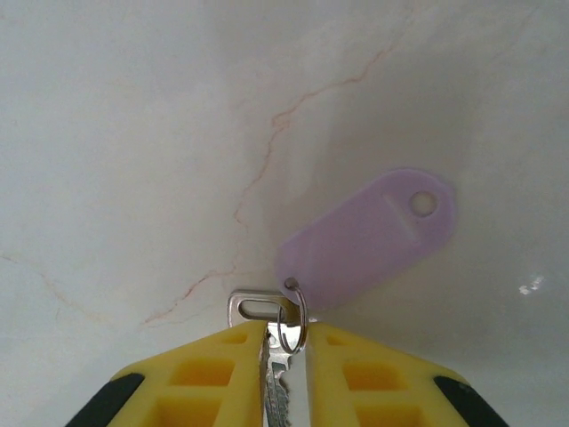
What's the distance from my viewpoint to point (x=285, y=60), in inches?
~3.2 in
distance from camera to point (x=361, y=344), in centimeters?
~7.6 cm
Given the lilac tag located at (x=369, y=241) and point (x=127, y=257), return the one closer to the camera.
the lilac tag located at (x=369, y=241)
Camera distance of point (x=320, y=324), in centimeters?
~8.7 cm
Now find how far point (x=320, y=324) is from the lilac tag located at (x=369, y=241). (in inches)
~0.9 in
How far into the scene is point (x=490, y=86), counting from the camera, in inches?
~2.8 in
